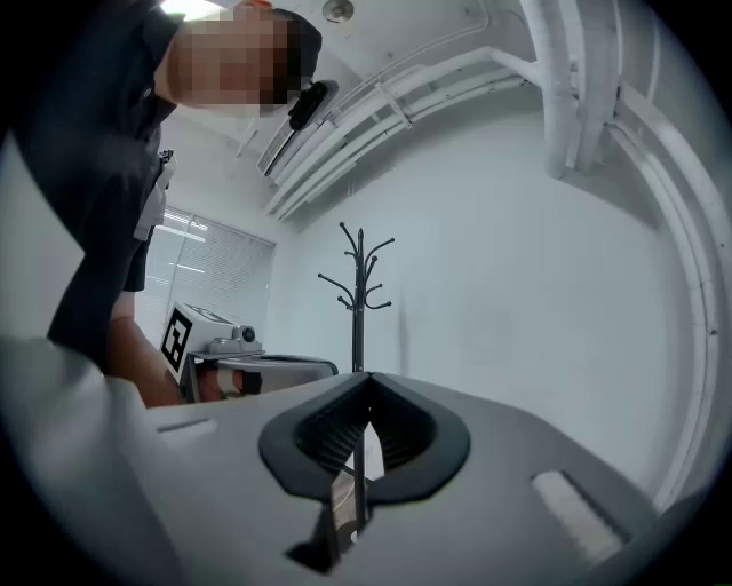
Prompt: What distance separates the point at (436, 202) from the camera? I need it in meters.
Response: ~1.091m

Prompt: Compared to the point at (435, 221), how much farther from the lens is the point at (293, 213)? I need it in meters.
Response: ~1.363m

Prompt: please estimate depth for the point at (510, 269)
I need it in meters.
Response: ~0.733m

